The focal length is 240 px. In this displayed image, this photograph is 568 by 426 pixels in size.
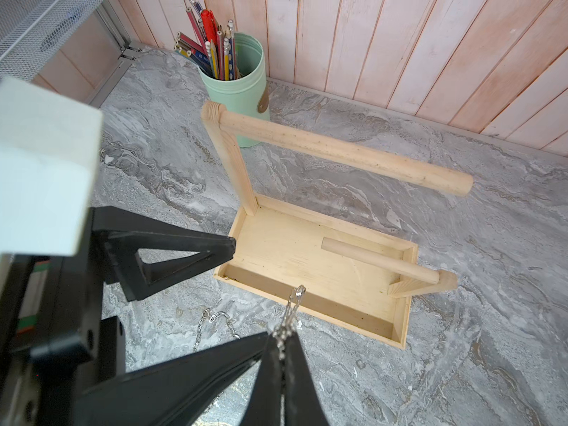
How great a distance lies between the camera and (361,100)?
539mm

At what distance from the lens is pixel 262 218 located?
1.473ft

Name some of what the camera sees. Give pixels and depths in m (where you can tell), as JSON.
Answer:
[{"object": "green pen cup", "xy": [241, 96], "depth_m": 0.383}, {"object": "table", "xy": [510, 257], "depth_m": 0.411}, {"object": "necklace", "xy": [296, 304]}, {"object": "stand", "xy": [289, 251], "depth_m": 0.428}]

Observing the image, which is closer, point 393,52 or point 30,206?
point 30,206

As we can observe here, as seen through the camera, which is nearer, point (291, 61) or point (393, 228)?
point (393, 228)

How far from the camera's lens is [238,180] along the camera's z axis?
0.325m

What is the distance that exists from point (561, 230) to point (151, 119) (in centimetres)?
83.6

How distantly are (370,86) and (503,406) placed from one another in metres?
0.551

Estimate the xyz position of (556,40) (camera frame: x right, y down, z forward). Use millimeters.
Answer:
(392, -231, 340)

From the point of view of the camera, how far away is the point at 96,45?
55.2cm

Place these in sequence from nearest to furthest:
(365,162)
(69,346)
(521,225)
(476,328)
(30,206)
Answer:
1. (30,206)
2. (69,346)
3. (365,162)
4. (476,328)
5. (521,225)

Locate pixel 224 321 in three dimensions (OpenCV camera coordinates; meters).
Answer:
(-0.099, 0.167, 0.396)

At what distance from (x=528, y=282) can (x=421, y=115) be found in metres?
0.344

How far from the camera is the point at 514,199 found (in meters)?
0.445

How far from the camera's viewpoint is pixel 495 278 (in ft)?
1.317

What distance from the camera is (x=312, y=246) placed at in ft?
1.407

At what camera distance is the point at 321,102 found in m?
0.538

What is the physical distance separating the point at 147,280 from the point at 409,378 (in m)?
0.396
